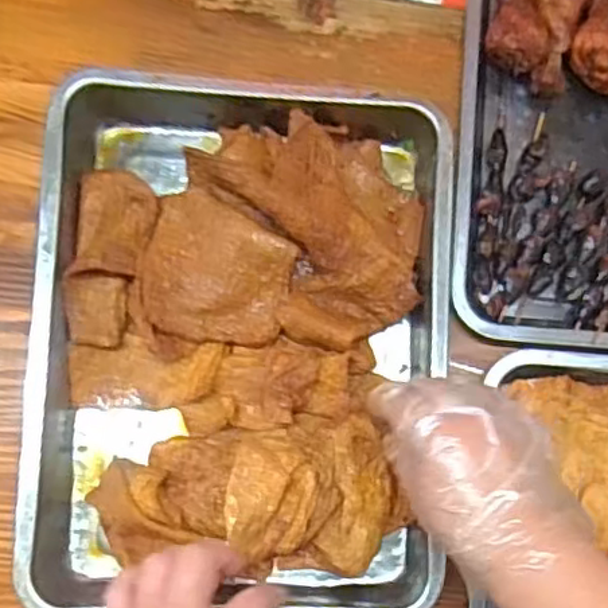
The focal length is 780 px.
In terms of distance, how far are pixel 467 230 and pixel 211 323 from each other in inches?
8.25

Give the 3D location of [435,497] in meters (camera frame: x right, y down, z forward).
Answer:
(0.075, 0.111, 0.433)

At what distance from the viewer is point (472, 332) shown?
1.975 feet

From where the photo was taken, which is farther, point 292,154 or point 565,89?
point 565,89

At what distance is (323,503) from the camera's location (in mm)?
555

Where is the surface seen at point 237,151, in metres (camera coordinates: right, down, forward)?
(-0.047, -0.110, 0.609)

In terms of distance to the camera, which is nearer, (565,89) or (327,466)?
(327,466)

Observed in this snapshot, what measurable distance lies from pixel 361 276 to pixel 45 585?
1.020ft

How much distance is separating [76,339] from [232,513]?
0.558 ft

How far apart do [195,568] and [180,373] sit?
17.5 centimetres

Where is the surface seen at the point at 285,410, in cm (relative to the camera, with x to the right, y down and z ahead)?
(-1.3, 7.9, 57.6)

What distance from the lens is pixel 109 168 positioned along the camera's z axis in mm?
629

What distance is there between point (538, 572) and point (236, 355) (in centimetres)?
29.8

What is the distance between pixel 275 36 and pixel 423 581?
1.458 feet

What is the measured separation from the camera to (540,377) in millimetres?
588

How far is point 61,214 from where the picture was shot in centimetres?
59.7

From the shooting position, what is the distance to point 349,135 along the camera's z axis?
633 mm

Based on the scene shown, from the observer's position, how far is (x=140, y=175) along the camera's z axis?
642 millimetres

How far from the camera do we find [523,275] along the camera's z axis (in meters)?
0.60

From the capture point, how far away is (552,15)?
63.6cm

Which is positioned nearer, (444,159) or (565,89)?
(444,159)
